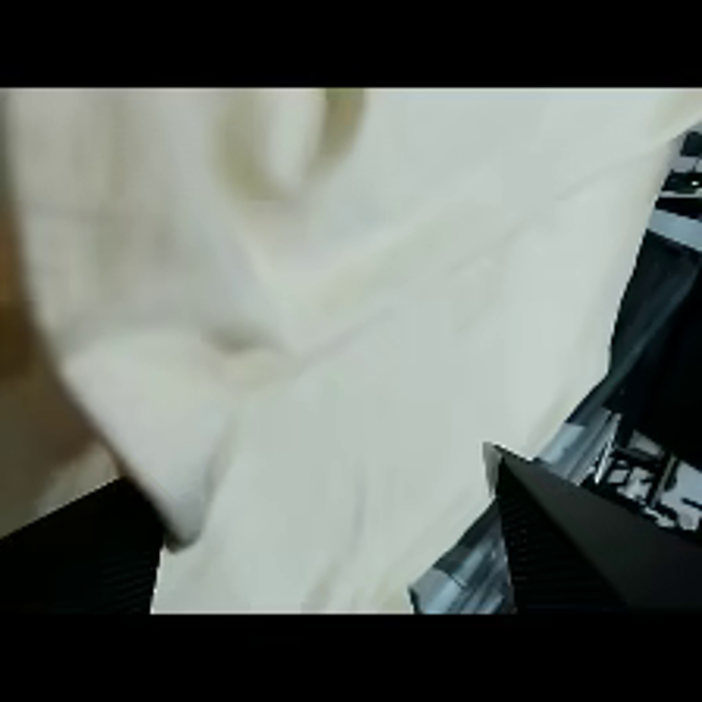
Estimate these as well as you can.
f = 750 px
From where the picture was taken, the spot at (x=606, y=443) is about 912mm away.
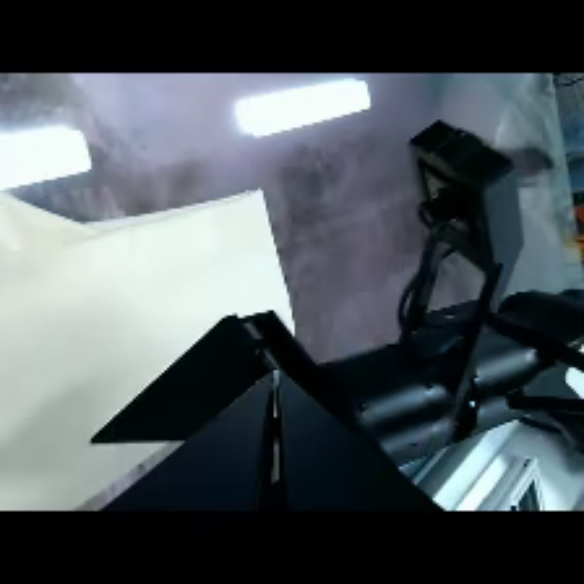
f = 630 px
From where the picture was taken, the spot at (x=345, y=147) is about 614mm away.
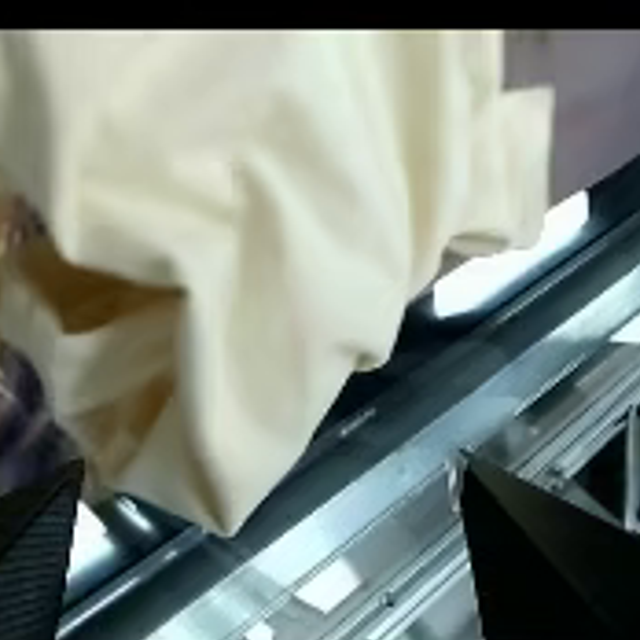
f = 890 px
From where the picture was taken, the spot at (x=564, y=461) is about 618mm away.
